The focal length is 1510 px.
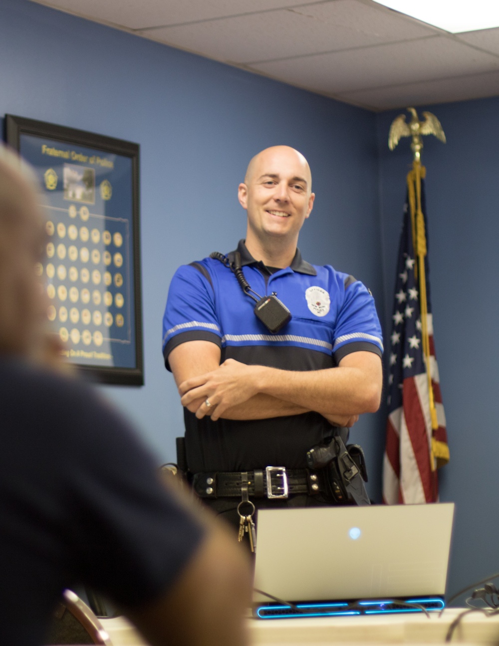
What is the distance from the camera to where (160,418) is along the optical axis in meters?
6.13

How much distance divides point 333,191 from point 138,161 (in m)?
1.82

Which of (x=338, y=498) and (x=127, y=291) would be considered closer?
(x=338, y=498)

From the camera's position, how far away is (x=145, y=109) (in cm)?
625

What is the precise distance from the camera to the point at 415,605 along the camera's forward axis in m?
2.76

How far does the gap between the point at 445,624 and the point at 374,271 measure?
222 inches

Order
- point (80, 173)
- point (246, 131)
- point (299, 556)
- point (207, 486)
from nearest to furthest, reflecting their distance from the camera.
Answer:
point (299, 556)
point (207, 486)
point (80, 173)
point (246, 131)

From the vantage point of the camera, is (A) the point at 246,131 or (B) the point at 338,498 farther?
(A) the point at 246,131

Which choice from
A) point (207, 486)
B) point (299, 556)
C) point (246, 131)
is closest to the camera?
point (299, 556)

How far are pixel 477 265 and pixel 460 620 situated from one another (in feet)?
17.4

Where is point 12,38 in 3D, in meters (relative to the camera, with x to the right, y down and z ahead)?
(-0.85, -1.02, 5.44)

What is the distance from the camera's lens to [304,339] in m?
4.02

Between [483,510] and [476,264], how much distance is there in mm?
1247

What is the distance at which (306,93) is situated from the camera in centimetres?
758

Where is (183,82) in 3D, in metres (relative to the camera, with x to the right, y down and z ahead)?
(-0.28, -1.04, 6.55)

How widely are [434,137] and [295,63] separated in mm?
1276

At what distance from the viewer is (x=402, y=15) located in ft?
20.1

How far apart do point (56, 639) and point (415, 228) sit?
544 cm

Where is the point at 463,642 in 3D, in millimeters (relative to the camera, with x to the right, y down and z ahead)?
(357, 534, 2528)

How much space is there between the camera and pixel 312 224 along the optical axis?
745 cm

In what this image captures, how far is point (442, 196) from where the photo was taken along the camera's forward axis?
788 centimetres

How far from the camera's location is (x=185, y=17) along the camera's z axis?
19.7 ft

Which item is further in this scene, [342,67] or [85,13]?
[342,67]
